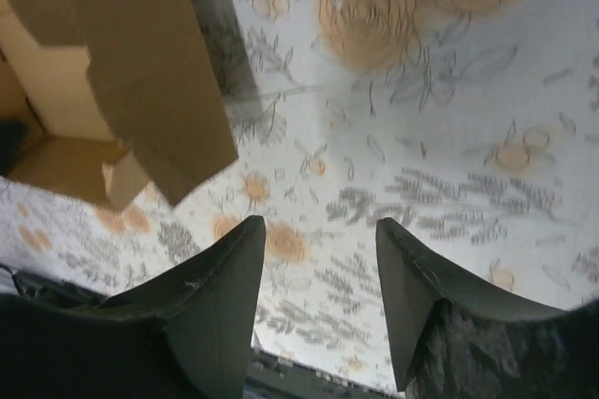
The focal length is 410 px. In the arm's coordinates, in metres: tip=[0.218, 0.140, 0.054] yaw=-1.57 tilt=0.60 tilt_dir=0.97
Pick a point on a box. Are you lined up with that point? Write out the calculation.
Box: pixel (52, 36)
Where the gripper would land if lowered vertically: (376, 164)
Gap right in the image ≈ -0.112 m
Gap up in the image ≈ 0.059 m
Image right, in the arm's axes = (cos(yaw), sin(yaw)) = (cos(-1.57), sin(-1.57)) = (0.001, -1.000)
Image up, in the arm's axes = (-sin(yaw), cos(yaw)) = (1.000, 0.001)
Move = gap right · image right + gap up · image up = -0.112 · (0.001, -1.000) + 0.059 · (1.000, 0.001) = (0.059, 0.112) m
Target = tip + move = (0.218, 0.140) + (0.059, 0.112) = (0.277, 0.252) m
Distance to move = √(0.059² + 0.112²) = 0.127 m
Lined up (within 0.02 m)? 0.127 ≥ 0.02, so no
